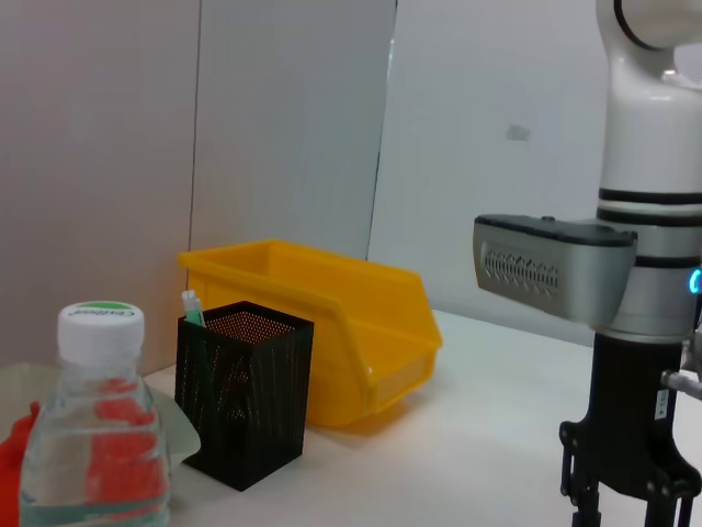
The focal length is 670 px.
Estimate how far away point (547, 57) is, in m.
0.888
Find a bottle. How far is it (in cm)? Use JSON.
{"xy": [95, 458], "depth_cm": 26.7}
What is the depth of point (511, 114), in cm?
91.9
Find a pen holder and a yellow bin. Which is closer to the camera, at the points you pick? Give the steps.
Pen holder: pixel (242, 370), depth ≈ 45.0 cm
Yellow bin: pixel (376, 334), depth ≈ 66.8 cm
Depths: 45.0 < 66.8
Answer: pen holder
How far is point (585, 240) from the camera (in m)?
0.327
